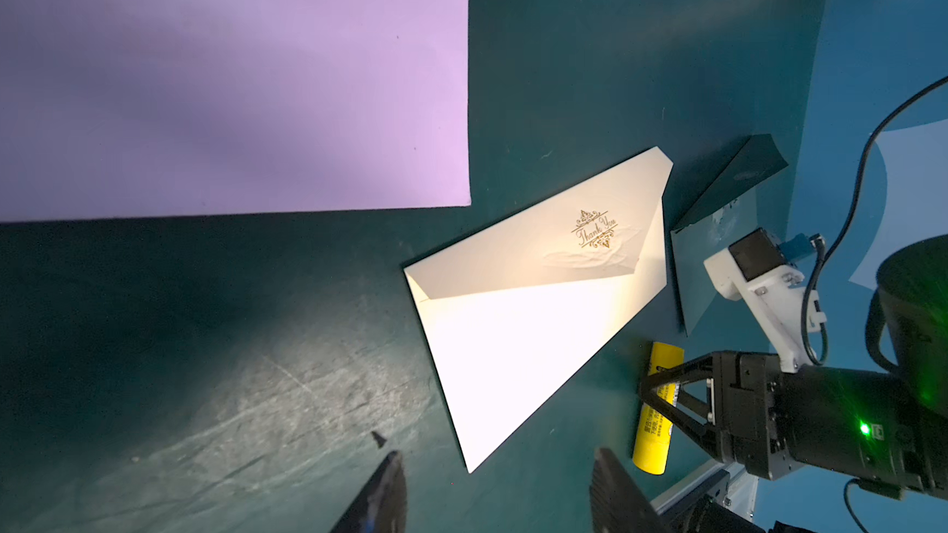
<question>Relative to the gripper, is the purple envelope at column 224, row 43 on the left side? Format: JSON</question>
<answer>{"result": true}</answer>
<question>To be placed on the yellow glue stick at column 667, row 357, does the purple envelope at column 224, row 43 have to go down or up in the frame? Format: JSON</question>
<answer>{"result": "down"}</answer>
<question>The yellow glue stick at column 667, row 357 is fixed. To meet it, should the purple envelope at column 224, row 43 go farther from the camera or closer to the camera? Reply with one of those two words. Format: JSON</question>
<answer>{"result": "farther"}</answer>
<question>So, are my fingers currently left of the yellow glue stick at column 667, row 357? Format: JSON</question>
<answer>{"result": true}</answer>
